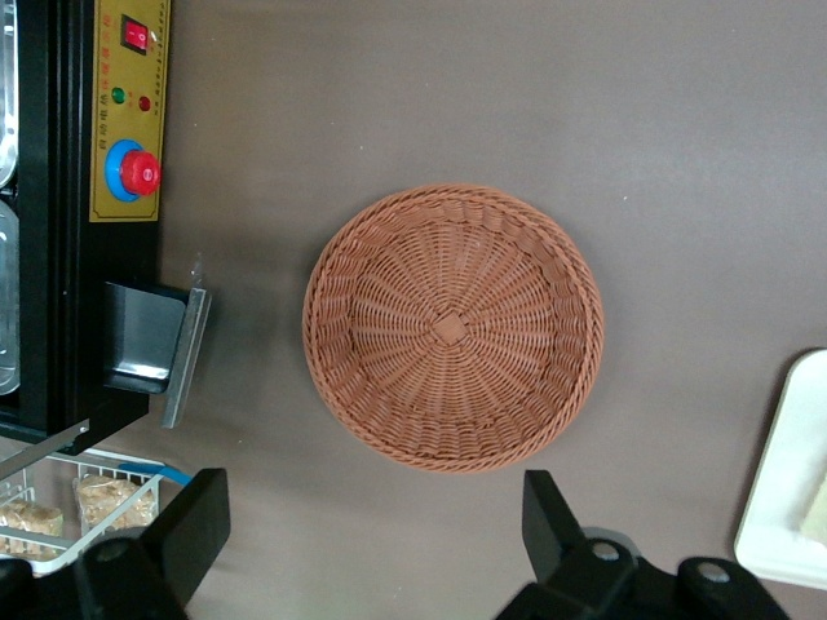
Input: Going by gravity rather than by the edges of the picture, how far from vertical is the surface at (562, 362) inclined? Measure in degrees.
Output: 35
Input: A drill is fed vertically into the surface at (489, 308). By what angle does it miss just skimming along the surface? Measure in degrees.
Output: 90
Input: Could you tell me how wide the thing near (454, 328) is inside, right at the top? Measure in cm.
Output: 27.3
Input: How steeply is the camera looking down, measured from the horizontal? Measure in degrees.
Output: 75
